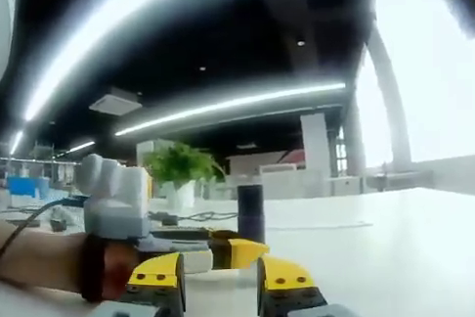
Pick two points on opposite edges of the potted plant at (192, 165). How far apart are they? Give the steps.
True size ≈ 25.4 cm
Opposite edges: (164, 183), (211, 155)
Size in the image = √((211 - 164)² + (183 - 155)²) = 55 px
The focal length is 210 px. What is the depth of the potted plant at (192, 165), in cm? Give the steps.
Depth = focal length × true size / size in the image = 210 × 25.4 / 55 = 97.0 cm
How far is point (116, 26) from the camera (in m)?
1.907
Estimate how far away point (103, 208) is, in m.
0.156
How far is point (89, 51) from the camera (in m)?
2.173
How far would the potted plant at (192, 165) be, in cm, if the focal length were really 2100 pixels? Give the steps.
Depth = focal length × true size / size in the image = 2100 × 25.4 / 55 = 969.8 cm
